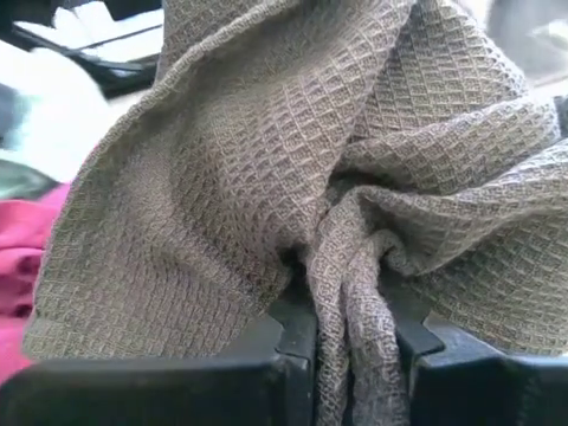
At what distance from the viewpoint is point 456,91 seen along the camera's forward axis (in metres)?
0.102

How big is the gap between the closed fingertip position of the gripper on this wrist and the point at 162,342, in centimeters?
5.6

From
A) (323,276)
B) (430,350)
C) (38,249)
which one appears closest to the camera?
(430,350)

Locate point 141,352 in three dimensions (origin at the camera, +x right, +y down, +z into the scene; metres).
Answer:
(-0.042, 0.041, 0.116)

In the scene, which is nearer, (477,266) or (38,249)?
(477,266)

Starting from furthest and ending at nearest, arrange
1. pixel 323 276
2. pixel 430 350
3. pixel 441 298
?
pixel 441 298
pixel 323 276
pixel 430 350

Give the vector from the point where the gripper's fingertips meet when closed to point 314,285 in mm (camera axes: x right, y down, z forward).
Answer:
(-10, -4, -26)

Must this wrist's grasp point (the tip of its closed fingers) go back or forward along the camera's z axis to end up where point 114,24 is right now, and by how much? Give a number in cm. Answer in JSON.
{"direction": "forward", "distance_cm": 63.1}

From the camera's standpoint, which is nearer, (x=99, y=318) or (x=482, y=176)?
(x=482, y=176)

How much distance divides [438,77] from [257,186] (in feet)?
0.190

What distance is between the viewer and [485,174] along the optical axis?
0.094 metres

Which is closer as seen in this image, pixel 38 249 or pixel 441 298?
pixel 441 298

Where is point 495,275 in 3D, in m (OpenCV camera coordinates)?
(0.055, 0.016, 0.098)

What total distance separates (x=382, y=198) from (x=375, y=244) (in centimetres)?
1.2

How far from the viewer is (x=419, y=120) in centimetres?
10.2

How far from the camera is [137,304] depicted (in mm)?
120

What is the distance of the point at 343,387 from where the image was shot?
0.231 feet

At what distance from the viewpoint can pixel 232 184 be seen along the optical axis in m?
0.101

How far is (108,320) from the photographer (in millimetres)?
121

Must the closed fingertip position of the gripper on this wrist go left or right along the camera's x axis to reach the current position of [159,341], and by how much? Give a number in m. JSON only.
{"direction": "left", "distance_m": 0.053}

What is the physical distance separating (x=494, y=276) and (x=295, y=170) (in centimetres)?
5.9

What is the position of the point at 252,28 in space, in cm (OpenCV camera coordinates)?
(-0.8, -4.7, 10.0)

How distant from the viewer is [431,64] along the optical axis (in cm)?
10.4

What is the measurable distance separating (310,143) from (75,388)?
0.070m

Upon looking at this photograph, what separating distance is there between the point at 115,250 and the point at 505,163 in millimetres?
117

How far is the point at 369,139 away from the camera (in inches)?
3.97

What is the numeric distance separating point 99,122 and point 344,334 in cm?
33.1
